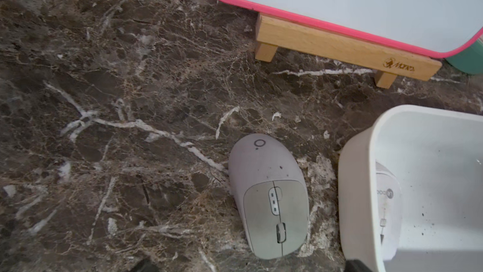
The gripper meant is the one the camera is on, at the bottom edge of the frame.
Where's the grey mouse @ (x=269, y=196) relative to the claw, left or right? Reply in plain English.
The answer is right.
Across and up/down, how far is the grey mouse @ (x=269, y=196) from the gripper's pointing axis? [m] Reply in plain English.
Move 0.016 m right and 0.026 m down.
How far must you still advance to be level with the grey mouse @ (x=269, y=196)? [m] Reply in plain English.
Roughly 0.080 m.
